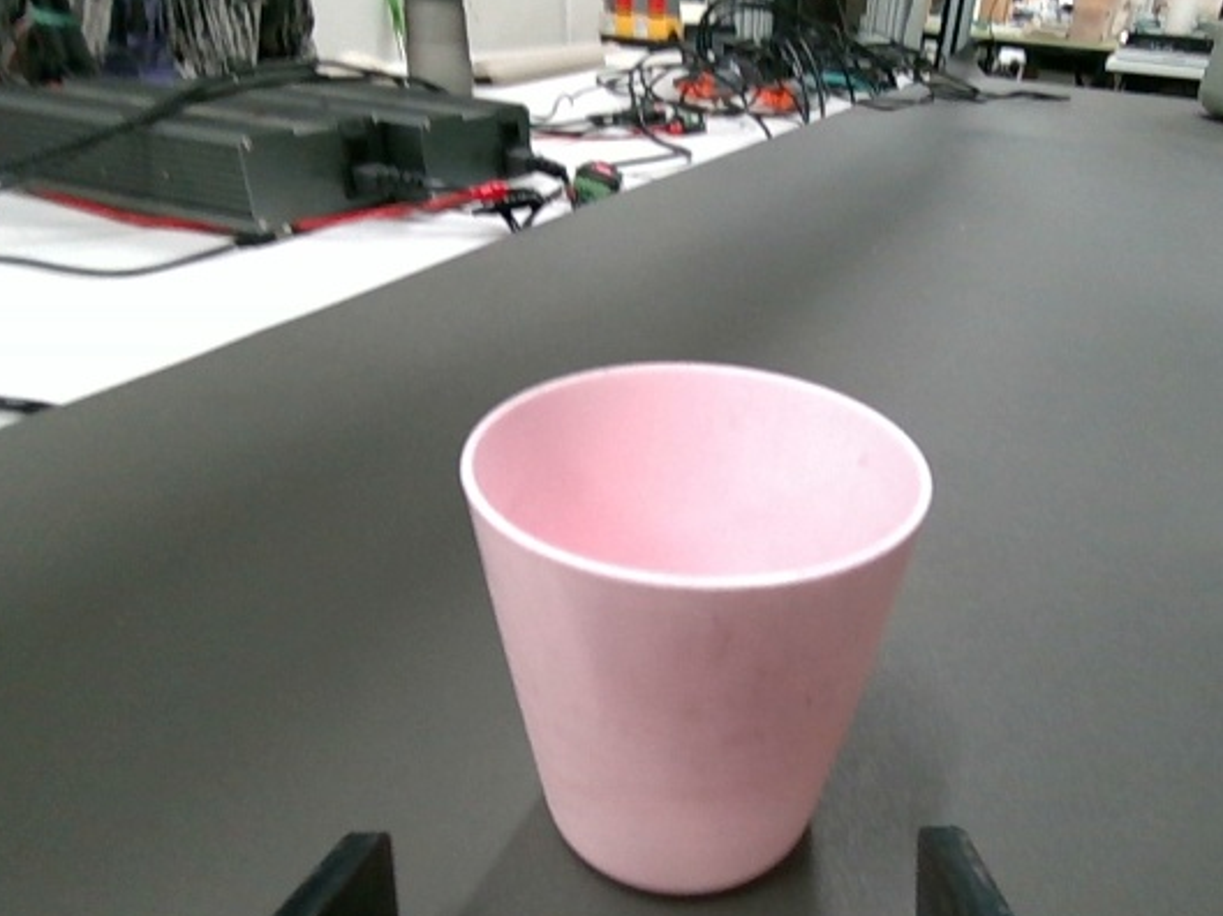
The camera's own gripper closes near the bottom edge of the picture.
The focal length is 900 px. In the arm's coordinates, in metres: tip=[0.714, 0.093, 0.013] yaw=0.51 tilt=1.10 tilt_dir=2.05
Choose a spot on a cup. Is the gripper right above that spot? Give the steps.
Cup: pixel (692, 623)
Spot straight below the gripper: (661, 889)
Offset right in the image: about 0.005 m
Offset up in the image: about -0.008 m (measured in the arm's xy plane; from this camera angle, the point appears above the landing spot)
Image right, in the arm's axes = (cos(yaw), sin(yaw)) = (cos(0.51), sin(0.51)) = (0.873, 0.488)
Image up, in the arm's axes = (-sin(yaw), cos(yaw)) = (-0.488, 0.873)
Move = offset right * image right + offset up * image up = 0.005 * (0.873, 0.488) + (-0.008) * (-0.488, 0.873) = (0.008, -0.005) m
Target = tip + move = (0.714, 0.093) + (0.008, -0.005) = (0.722, 0.088) m
Length of the move = sqrt(0.008^2 + (-0.005)^2) = 0.009 m
Lined up (within 0.02 m)? 0.009 < 0.02, so yes
